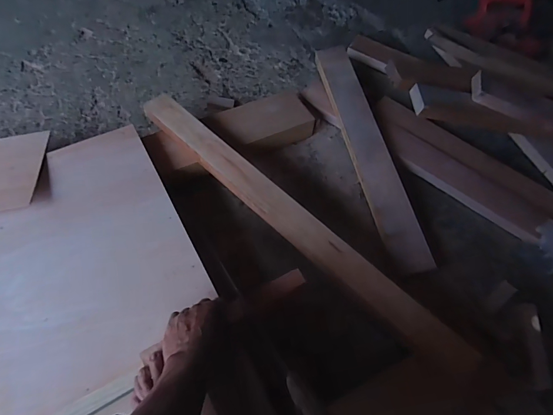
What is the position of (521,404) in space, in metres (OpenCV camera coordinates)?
(0.423, 0.339, 0.612)

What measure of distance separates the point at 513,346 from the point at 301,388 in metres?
0.507

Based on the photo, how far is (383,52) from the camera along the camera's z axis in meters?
1.046

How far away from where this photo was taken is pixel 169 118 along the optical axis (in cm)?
79.8

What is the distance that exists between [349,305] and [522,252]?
1.355ft

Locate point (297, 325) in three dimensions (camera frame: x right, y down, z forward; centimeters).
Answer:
(4.0, 22.1, 66.5)

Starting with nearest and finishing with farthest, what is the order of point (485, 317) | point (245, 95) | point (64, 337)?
point (64, 337) < point (485, 317) < point (245, 95)

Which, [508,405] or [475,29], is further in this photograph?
[475,29]

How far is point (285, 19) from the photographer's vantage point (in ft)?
3.807

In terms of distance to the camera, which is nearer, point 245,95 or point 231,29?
point 245,95

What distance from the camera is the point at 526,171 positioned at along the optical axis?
883 millimetres

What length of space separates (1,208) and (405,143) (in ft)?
2.922

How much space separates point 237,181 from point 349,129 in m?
0.307

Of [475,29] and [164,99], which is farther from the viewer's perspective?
[475,29]

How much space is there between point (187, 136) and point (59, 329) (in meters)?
0.436

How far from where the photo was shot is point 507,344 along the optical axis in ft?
2.153

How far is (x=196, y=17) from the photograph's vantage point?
1.129 m

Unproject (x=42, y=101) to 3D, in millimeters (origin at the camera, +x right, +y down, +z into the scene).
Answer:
(-619, -281, 940)

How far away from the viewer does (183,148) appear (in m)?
0.781

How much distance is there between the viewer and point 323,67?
93.2 cm

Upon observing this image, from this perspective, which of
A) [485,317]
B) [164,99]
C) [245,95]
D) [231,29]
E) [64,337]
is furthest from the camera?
[231,29]

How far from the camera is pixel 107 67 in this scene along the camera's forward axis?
3.310 ft

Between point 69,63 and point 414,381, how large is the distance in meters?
1.160
